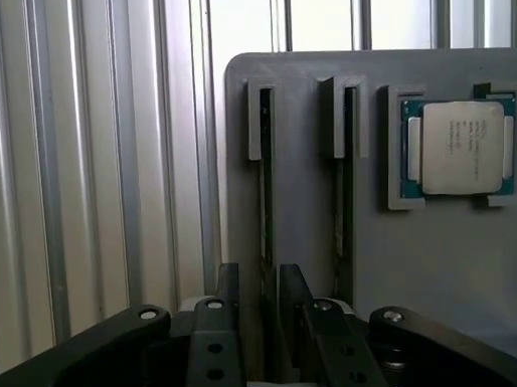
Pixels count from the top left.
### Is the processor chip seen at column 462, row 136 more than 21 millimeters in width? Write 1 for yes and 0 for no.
1

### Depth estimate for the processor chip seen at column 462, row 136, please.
7.0 inches

